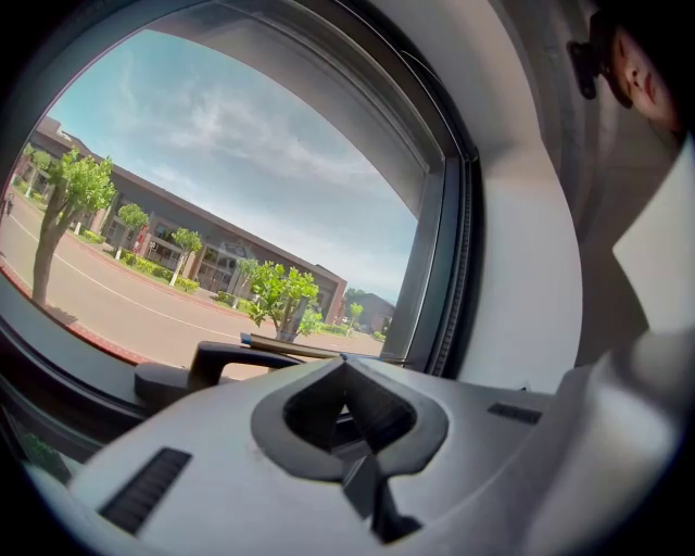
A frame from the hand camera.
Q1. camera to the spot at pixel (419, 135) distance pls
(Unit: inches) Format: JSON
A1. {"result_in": 17.1}

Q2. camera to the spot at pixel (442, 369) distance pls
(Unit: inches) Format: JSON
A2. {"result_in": 11.9}

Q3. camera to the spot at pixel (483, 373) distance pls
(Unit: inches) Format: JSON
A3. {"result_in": 10.9}

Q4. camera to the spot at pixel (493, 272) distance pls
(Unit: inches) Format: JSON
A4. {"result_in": 13.1}

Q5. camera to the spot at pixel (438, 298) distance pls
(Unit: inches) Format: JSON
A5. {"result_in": 14.0}

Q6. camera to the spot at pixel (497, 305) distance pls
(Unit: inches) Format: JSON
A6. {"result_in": 12.0}

